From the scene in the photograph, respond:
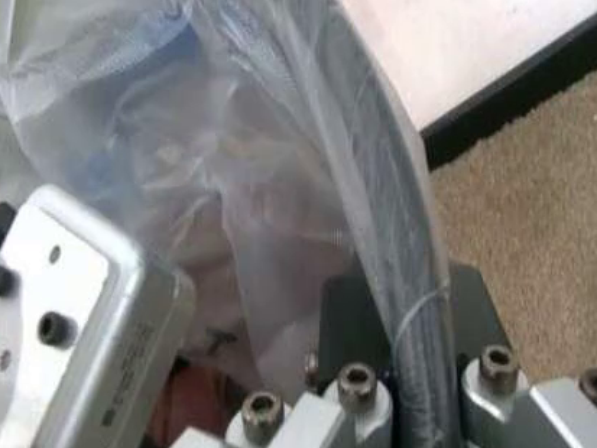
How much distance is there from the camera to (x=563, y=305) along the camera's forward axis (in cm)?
39.5

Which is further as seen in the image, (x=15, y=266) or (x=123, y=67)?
(x=123, y=67)

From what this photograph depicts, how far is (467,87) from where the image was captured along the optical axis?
473 mm

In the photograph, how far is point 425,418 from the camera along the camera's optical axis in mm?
87

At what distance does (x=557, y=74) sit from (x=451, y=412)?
1.558 ft

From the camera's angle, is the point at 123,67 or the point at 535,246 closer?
the point at 123,67

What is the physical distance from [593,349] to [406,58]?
0.831ft

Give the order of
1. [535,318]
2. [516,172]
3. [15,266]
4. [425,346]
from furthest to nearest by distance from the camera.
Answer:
[516,172] → [535,318] → [15,266] → [425,346]

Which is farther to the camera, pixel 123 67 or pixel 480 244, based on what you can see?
pixel 480 244

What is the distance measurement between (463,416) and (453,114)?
43.2 cm

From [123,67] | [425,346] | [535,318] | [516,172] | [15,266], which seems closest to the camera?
[425,346]

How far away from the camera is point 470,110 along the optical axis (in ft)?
1.576

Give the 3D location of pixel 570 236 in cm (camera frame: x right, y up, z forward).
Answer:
(25.4, -0.8, 41.7)

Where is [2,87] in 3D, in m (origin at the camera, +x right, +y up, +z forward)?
(-0.088, 0.030, 0.148)

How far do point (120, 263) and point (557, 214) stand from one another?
17.06 inches

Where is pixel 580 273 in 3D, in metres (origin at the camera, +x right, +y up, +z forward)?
(0.254, -0.033, 0.399)

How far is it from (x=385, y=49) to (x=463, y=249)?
170 mm

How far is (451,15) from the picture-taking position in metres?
0.425

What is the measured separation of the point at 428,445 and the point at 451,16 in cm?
39.7

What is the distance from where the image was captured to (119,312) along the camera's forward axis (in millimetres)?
109

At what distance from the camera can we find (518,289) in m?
0.423

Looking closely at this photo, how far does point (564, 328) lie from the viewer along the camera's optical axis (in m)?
0.386

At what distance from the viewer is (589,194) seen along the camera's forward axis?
1.392 feet
